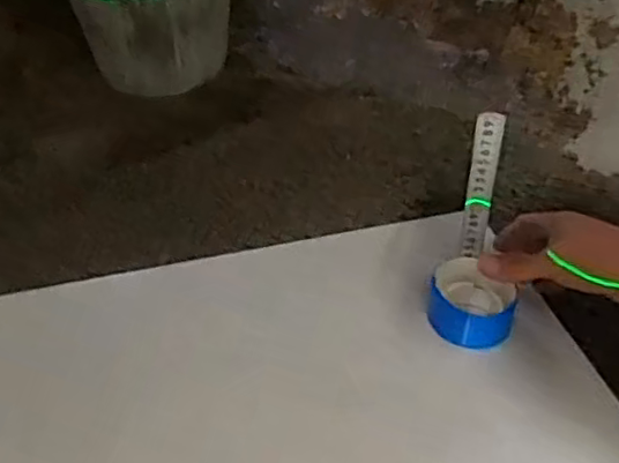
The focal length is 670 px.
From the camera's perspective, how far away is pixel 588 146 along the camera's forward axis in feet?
3.32

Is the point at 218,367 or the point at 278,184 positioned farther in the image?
the point at 278,184

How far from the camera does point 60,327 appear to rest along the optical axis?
0.62 metres

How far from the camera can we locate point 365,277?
0.68 m

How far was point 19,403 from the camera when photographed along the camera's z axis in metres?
0.58

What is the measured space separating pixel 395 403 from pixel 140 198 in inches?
14.30

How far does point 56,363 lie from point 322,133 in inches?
16.91

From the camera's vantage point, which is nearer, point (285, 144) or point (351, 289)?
point (351, 289)

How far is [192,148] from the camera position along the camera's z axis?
2.703 feet

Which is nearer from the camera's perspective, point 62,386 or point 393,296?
point 62,386

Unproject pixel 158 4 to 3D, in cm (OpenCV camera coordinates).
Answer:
(-22.3, -33.6, 94.9)

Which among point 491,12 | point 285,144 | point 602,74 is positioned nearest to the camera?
point 285,144

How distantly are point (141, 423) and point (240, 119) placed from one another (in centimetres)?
59.7

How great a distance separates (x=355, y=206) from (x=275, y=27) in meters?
0.63

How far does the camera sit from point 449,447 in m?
0.57

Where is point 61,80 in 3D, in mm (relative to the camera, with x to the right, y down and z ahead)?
(-420, -256, 1088)

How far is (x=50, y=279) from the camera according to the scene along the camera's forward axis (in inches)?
26.95

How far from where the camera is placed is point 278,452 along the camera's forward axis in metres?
0.56

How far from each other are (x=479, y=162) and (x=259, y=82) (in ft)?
1.98

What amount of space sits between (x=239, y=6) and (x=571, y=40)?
0.62 metres

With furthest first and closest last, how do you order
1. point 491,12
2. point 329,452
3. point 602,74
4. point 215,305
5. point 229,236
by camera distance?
point 491,12 → point 602,74 → point 229,236 → point 215,305 → point 329,452

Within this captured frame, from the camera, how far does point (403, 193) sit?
78.8 centimetres

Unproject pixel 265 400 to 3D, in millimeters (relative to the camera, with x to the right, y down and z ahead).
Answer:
(-39, 140, 585)
